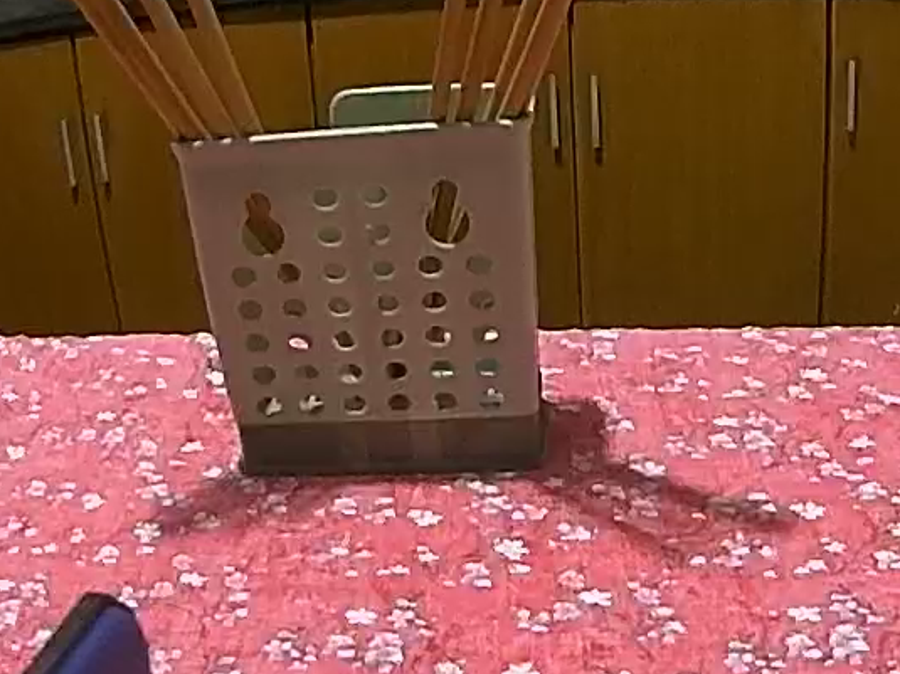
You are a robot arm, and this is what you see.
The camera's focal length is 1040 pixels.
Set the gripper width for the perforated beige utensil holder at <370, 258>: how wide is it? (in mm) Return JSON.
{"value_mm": 129}
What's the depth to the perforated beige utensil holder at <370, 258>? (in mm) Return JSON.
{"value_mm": 380}
